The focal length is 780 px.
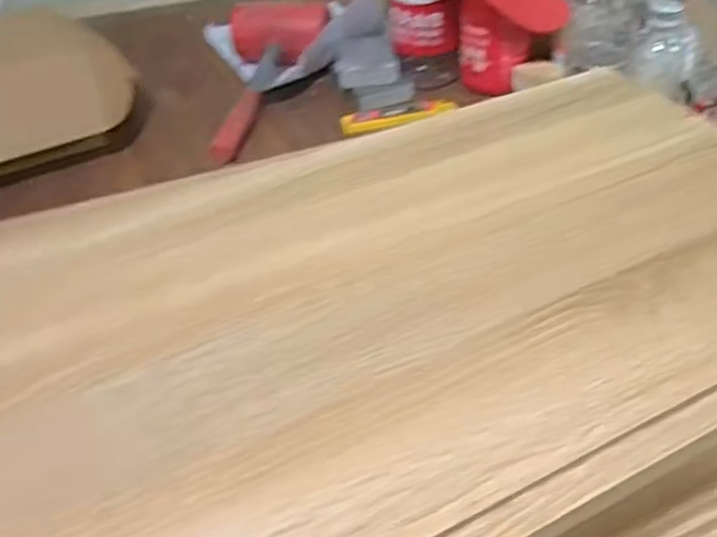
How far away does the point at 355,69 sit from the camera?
0.950 meters

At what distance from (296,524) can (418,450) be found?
2.52 inches

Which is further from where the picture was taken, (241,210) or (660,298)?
(241,210)

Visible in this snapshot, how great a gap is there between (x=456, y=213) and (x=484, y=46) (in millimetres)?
439

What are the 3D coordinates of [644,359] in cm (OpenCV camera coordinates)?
(15.2, 4.9, 39.9)

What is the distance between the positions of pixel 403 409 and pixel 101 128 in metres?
0.670

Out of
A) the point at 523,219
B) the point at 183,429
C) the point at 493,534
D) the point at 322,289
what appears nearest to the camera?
the point at 493,534

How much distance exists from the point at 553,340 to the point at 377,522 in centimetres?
14.1

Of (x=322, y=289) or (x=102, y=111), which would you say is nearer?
(x=322, y=289)

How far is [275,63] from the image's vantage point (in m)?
1.015

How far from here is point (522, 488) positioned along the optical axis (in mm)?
347

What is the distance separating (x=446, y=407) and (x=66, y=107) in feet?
2.217

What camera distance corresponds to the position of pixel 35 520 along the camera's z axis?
0.368 meters

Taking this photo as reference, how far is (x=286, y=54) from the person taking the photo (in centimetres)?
103.7

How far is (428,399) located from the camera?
15.42 inches

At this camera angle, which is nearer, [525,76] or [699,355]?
[699,355]

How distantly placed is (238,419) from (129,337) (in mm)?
103

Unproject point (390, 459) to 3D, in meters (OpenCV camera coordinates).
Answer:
(0.016, 0.089, 0.367)

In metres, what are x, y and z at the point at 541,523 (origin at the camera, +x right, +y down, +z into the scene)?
(0.079, 0.110, 0.331)

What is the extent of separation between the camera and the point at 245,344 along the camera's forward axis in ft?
1.427

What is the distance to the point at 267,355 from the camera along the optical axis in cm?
42.7

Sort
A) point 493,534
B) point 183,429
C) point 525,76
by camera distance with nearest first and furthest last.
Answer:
1. point 493,534
2. point 183,429
3. point 525,76

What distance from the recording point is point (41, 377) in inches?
17.40
